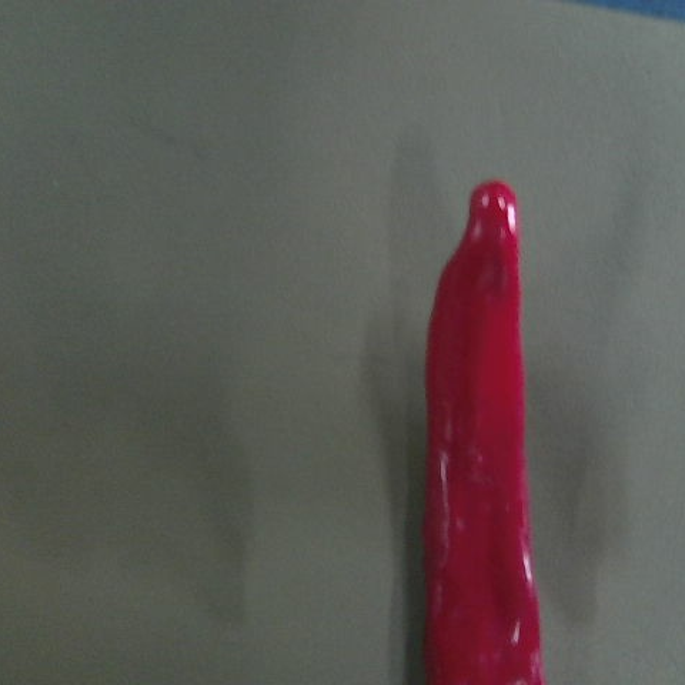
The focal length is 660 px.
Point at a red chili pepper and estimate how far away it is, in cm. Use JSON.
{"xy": [484, 612], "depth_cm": 15.6}
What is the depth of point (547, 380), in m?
0.178
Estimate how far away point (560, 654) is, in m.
0.177
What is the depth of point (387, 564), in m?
0.179
